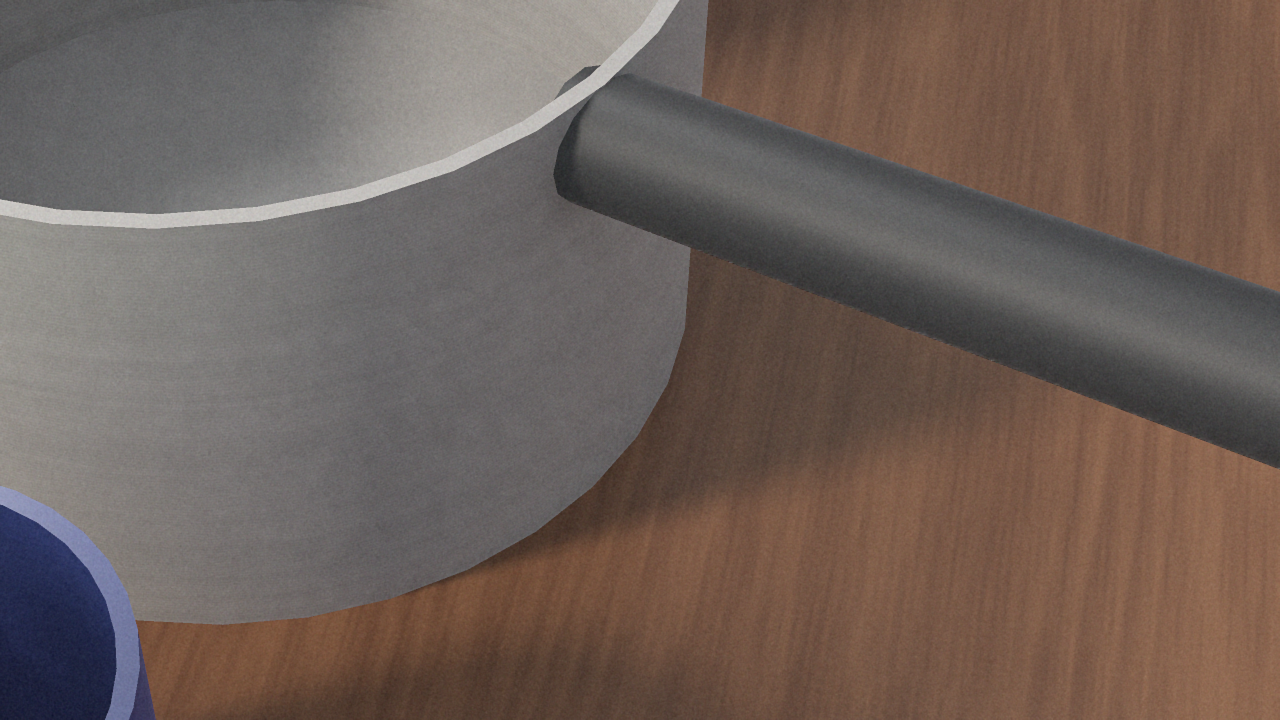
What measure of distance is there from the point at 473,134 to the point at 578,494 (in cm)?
9.4

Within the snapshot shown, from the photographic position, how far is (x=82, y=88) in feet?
1.792

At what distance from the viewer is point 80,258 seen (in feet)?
1.288

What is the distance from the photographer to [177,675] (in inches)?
17.73

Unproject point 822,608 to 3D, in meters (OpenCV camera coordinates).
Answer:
(0.031, 0.042, 0.462)

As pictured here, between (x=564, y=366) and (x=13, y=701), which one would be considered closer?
(x=13, y=701)

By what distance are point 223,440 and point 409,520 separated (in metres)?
0.040

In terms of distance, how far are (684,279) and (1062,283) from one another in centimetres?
13.9

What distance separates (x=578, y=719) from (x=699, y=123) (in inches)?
4.19

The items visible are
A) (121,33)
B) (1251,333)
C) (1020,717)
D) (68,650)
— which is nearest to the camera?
(1251,333)

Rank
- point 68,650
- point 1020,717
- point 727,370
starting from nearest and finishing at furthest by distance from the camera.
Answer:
1. point 68,650
2. point 1020,717
3. point 727,370

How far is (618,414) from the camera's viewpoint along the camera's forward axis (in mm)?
475

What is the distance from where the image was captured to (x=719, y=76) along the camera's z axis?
0.557m

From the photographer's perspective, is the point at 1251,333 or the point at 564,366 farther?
the point at 564,366

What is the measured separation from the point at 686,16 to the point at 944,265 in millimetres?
80

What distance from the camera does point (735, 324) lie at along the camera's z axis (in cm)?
50.8

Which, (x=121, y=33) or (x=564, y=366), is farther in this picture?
(x=121, y=33)

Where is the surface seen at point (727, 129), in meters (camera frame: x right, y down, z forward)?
(0.013, -0.034, 0.397)

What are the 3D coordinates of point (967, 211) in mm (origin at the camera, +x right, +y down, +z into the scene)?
(45, -21, 374)

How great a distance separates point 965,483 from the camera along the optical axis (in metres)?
0.482

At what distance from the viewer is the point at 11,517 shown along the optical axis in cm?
37.4

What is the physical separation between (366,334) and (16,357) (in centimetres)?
5.4

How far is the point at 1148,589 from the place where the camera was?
46.5 centimetres
